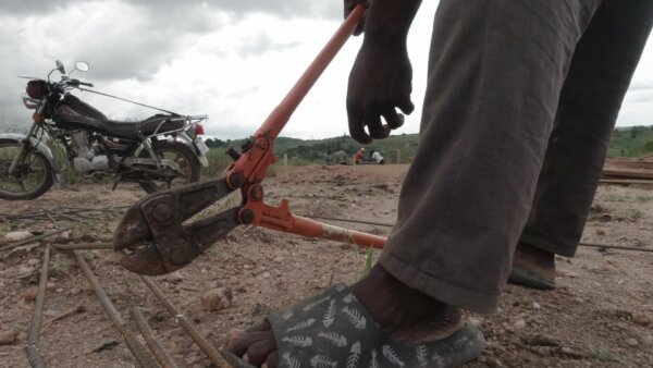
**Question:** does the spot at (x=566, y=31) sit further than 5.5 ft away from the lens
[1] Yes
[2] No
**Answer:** 2

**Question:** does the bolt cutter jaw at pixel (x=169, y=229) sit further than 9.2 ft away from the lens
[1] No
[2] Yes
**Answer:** 1

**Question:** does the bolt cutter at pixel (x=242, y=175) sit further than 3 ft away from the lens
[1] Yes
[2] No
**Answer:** 1

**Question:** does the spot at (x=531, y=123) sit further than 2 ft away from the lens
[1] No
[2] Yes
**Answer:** 2

